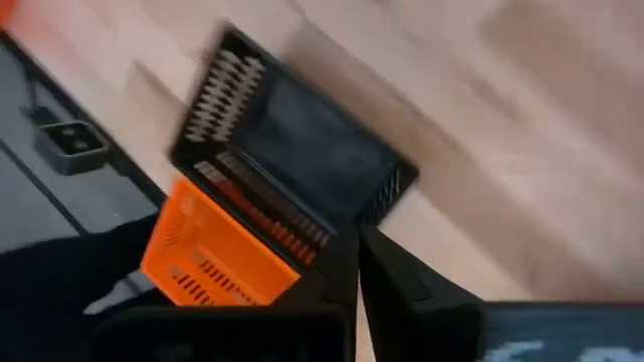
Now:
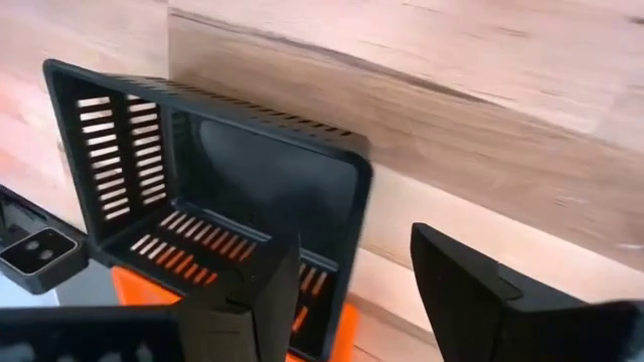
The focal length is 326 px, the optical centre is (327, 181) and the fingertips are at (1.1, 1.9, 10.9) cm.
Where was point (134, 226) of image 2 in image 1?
[201, 151]
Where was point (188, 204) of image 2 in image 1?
[240, 150]
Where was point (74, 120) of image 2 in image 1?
[211, 62]
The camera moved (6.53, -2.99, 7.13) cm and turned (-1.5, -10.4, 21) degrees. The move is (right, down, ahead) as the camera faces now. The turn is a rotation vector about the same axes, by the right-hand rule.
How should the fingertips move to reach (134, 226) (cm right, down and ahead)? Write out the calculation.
Same point in image 1: (201, 151)
Lens distortion: small
Corrected for the turn = (201, 151) rotated by (1.5, 10.4, -21) degrees = (260, 179)
Parallax in x = 260 - 134 = 126 px
Pixels from centre = 260 - 327 = -67 px
Depth = (focal length * move right - pixels from centre * move ahead) / parallax = (326 * 6.53 - (-67) * 7.13) / 126 = (2128.78 - (-477.71)) / 126 = 2606.49 / 126 = 20.7 cm
Right of the camera: about -12.4 cm
Down from the camera: about 2.9 cm
From the fingertips = (right, down, depth) - fingertips = (-12.4, 2.9, 20.7) - (1.1, 1.9, 10.9) = (-13.5, 1.0, 9.8) cm
Between the fingers? no
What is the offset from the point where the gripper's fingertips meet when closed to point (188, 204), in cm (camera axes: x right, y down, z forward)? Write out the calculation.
Same point in image 1: (240, 150)
Lens distortion: small
Corrected for the turn = (240, 150) rotated by (1.5, 10.4, -21) degrees = (293, 164)
Parallax in x = 293 - 188 = 105 px
Pixels from centre = 293 - 327 = -34 px
Depth = (focal length * move right - pixels from centre * move ahead) / parallax = (326 * 6.53 - (-34) * 7.13) / 105 = (2128.78 - (-242.42)) / 105 = 2371.2 / 105 = 22.6 cm
Right of the camera = (x - centre x) * depth / focal length = (188 - 327) * 22.6 / 326 = -9.6 cm
Down from the camera = (y - centre y) * depth / focal length = (204 - 181) * 22.6 / 326 = 1.6 cm
From the fingertips = (right, down, depth) - fingertips = (-9.6, 1.6, 22.6) - (1.1, 1.9, 10.9) = (-10.7, -0.3, 11.7) cm
Between the fingers? no
